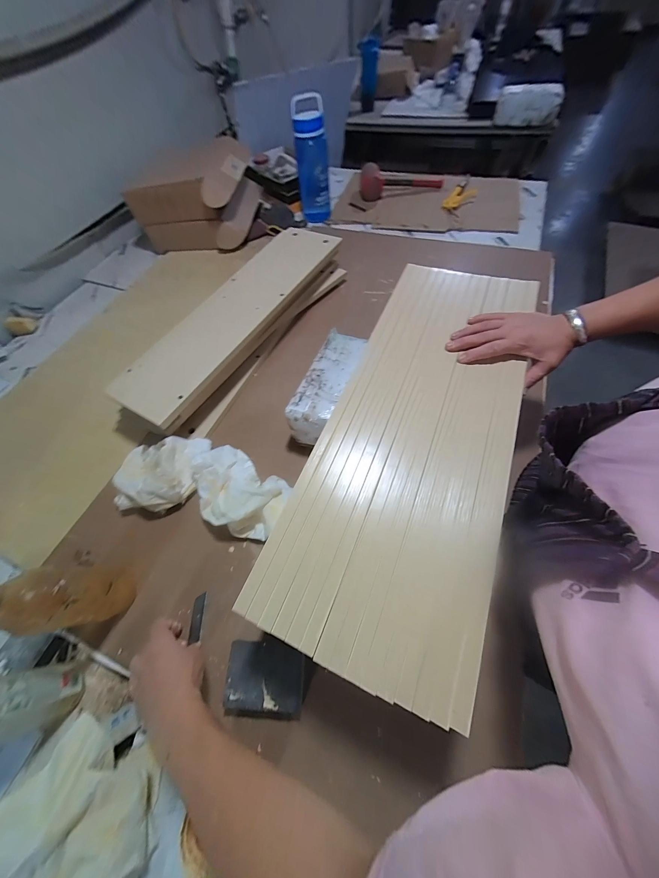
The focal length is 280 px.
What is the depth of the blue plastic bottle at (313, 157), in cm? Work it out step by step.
Edges: (305, 92), (319, 223)
True size: about 44.7 cm
Apparent size = sqrt((319 - 305)^2 + (223 - 92)^2) = 132 px
Distance = focal length * true size / apparent size = 280 * 44.7 / 132 = 94.8 cm
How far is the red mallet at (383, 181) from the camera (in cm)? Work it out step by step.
Edges: (359, 182), (444, 182)
True size: about 33.8 cm
Apparent size = 444 - 359 = 85 px
Distance = focal length * true size / apparent size = 280 * 33.8 / 85 = 111.3 cm
